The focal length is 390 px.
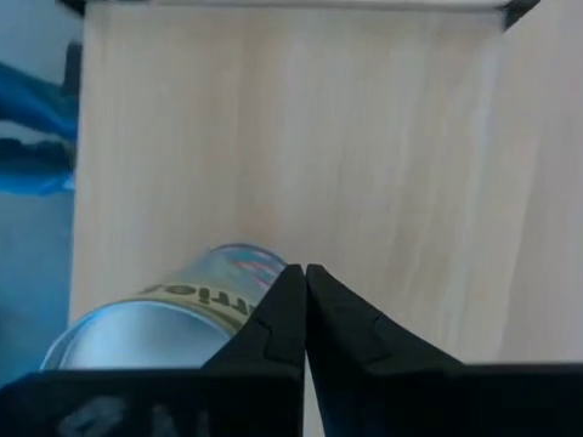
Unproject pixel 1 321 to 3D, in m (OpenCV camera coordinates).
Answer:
(-0.991, 0.351, 1.273)

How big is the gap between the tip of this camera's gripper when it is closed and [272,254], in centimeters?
8.1

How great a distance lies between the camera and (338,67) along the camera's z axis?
0.179 metres

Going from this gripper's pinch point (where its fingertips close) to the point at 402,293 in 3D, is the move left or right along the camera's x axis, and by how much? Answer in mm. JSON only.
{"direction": "right", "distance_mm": 47}

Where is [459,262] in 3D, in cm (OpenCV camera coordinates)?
(7.5, 2.0, 18.1)

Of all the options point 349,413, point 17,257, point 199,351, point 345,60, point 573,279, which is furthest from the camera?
point 17,257

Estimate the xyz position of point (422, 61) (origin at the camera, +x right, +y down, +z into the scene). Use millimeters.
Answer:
(57, -69, 174)

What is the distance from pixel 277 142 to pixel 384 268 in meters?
0.077

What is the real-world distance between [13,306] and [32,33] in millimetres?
889

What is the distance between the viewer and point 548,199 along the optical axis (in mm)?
313

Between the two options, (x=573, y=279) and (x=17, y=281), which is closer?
(x=573, y=279)

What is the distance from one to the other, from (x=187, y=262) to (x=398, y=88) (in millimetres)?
129

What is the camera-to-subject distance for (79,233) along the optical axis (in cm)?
20.0

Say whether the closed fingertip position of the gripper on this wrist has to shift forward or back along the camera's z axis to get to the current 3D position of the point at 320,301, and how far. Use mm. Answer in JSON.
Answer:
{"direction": "back", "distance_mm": 27}

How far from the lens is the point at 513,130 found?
0.312m

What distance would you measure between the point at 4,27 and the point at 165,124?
1398 mm

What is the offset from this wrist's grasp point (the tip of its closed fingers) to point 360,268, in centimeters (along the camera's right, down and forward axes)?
(2.8, 0.5, 7.6)

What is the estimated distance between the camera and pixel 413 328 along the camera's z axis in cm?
18.6

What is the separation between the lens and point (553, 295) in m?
0.319

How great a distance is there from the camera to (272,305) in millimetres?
76

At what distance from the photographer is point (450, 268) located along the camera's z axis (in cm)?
18.1

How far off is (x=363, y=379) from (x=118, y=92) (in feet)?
0.607

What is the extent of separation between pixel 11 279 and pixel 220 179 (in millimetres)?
1416

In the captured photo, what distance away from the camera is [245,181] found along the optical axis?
0.188 m

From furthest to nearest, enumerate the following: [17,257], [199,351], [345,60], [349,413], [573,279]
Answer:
[17,257] → [573,279] → [345,60] → [199,351] → [349,413]

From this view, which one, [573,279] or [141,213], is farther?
[573,279]

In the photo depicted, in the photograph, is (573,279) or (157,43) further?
(573,279)
